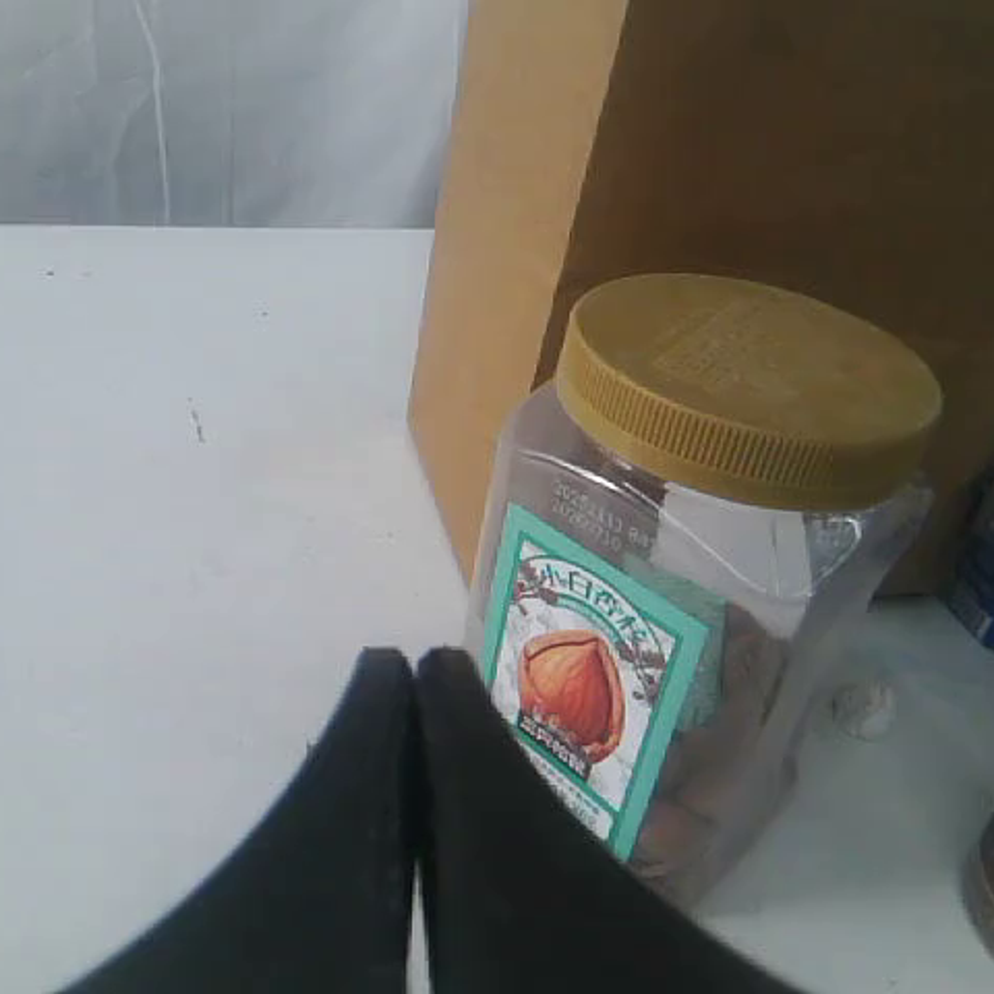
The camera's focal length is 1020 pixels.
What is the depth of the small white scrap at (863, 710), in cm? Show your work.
Physical span ≈ 1.9 cm
Edges: (863, 684), (863, 738)
Span in the image = 738 - 684 = 54 px
Distance = focal length · physical span / span in the image = 1020 · 1.9 / 54 = 35.9 cm
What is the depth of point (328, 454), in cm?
49.1
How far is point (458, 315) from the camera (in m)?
0.42
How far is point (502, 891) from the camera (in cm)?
7.0
